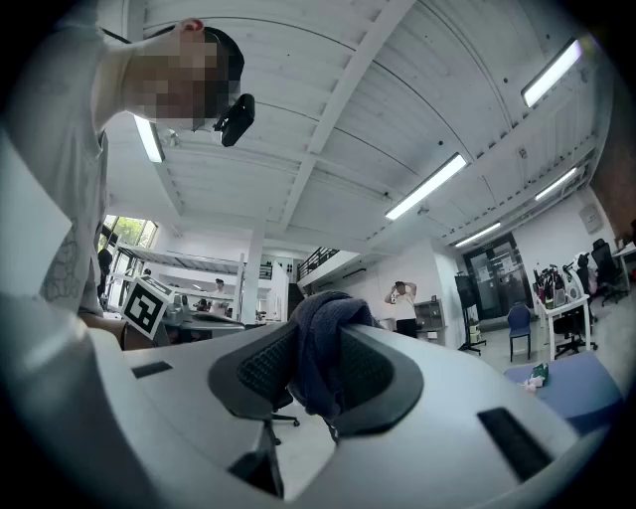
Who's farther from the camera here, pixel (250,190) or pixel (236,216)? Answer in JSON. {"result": "pixel (236,216)"}
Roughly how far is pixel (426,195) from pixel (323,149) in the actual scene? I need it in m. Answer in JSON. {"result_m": 1.32}
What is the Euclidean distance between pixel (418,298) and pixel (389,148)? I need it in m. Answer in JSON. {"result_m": 3.32}
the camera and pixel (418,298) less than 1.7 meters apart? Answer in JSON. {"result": false}
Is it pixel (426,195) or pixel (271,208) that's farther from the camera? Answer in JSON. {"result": "pixel (271,208)"}
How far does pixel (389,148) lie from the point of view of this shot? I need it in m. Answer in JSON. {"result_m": 1.43}
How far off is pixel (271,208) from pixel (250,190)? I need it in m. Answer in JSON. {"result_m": 0.48}
